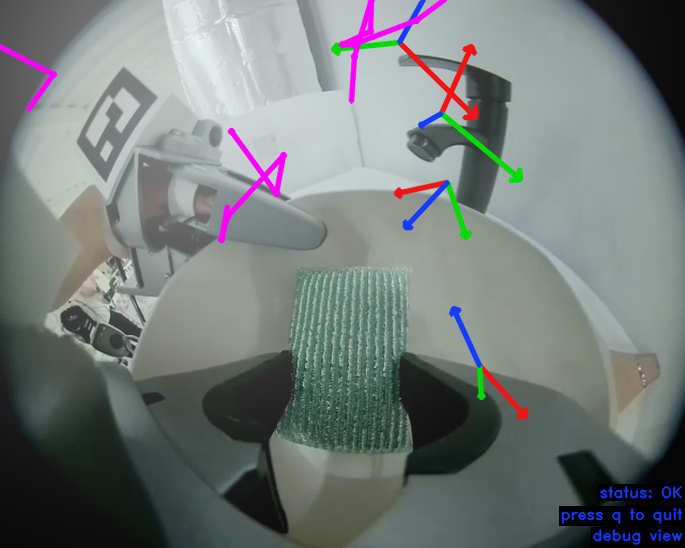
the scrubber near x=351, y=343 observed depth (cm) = 8.7
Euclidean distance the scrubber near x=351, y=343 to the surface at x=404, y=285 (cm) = 4.7
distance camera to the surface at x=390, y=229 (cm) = 14.8
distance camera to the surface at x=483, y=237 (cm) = 12.0
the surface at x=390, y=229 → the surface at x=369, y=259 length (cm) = 3.5
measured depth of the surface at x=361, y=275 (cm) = 10.1
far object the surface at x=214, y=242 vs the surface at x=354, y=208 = surface at x=354, y=208
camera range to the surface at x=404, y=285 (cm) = 9.6
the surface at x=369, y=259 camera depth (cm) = 15.9
